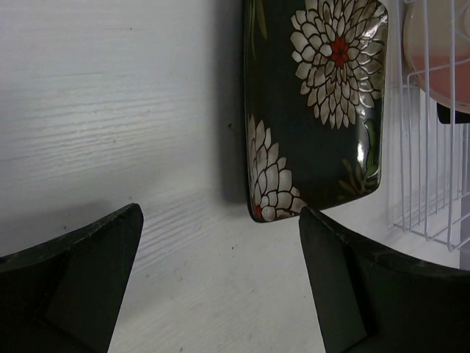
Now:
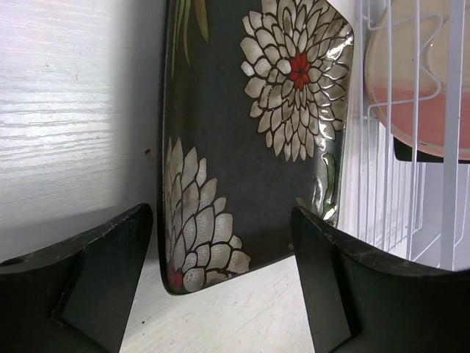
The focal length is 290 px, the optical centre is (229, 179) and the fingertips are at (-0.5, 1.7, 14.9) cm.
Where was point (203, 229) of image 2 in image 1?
[271, 180]
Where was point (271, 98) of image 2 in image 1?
[316, 77]
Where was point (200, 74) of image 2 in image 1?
[263, 66]
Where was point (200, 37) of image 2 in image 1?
[262, 37]
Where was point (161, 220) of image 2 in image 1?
[246, 170]
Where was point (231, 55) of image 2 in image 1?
[284, 48]
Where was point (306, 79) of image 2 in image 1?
[345, 58]
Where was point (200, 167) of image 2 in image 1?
[266, 134]
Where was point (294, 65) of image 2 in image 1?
[334, 47]
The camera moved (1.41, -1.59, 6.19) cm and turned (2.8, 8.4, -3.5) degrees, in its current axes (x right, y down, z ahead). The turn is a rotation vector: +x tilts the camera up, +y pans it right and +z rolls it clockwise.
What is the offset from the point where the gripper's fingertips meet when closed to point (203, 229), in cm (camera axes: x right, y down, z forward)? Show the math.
Match in image 1: (271, 180)
Lens distortion: small
Corrected for the turn = (271, 180) rotated by (-2.8, -8.4, 3.5) degrees = (228, 195)
Disparity in y = 195 - 229 = -34 px
Pixels from centre = 195 - 179 = 16 px
Depth = (focal length * move down - pixels from centre * move ahead) / disparity = (290 * (-1.59) - 16 * 6.19) / (-34) = (-461.1 - 99.04) / (-34) = -560.14 / (-34) = 16.5 cm
Right of the camera = (x - centre x) * depth / focal length = (203 - 229) * 16.5 / 290 = -1.5 cm
Down from the camera = (y - centre y) * depth / focal length = (229 - 179) * 16.5 / 290 = 2.8 cm
Offset = (right, down, depth) - fingertips = (-1.5, 2.8, 16.5) - (-0.5, 1.7, 14.9) = (-1.0, 1.1, 1.6) cm
Between the fingers? no
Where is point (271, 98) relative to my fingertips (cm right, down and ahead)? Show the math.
Match in image 1: (316, 77)
Lens distortion: small
Corrected for the turn = (316, 77) rotated by (-2.8, -8.4, 3.5) degrees = (276, 100)
Disparity in x = 276 - 271 = 5 px, too small to triangulate
Estimated depth ~ 20.8 cm
Right of the camera = (x - centre x) * depth / focal length = (271 - 229) * 20.8 / 290 = 3.0 cm
Down from the camera = (y - centre y) * depth / focal length = (98 - 179) * 20.8 / 290 = -5.8 cm
Offset = (right, down, depth) - fingertips = (3.0, -5.8, 20.8) - (-0.5, 1.7, 14.9) = (3.5, -7.5, 5.9) cm
Between the fingers? no
